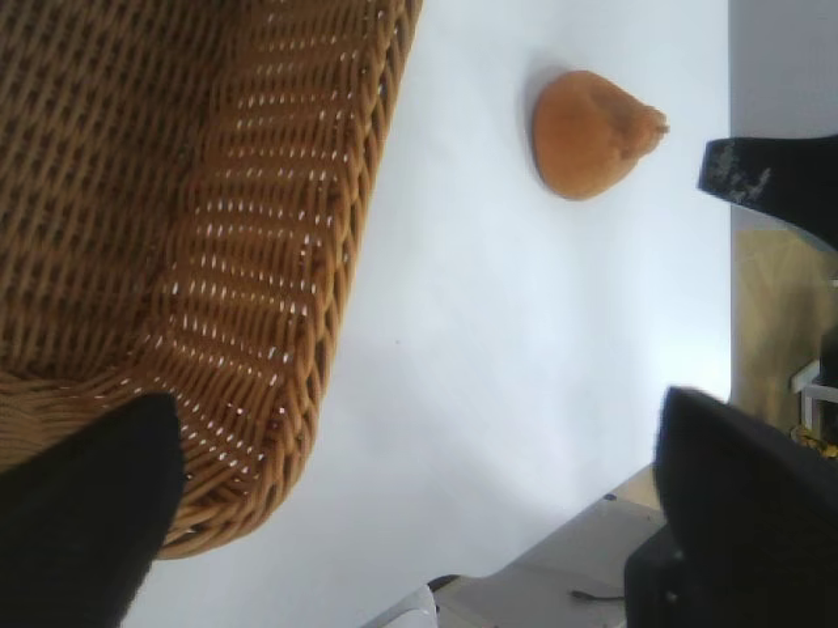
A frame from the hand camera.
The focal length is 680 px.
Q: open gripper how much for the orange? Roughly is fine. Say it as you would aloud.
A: Three inches
